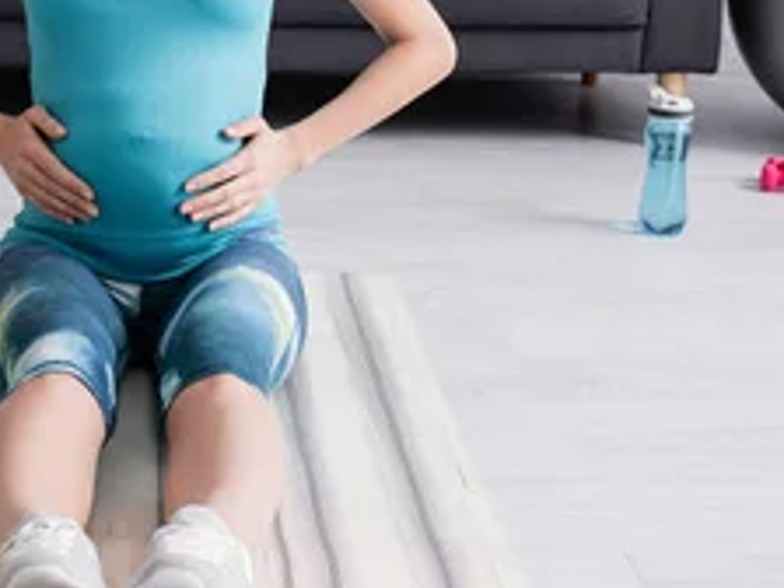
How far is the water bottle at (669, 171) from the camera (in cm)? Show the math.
Endpoints: (671, 92), (660, 236)
Actual span ≈ 22.0 cm
Span in pixels = √((671 − 660)² + (236 − 92)²) = 144 px
Focal length ≈ 2320 px
Distance = focal length × actual span ÷ span in pixels = 2320 × 22.0 ÷ 144 = 354.4 cm
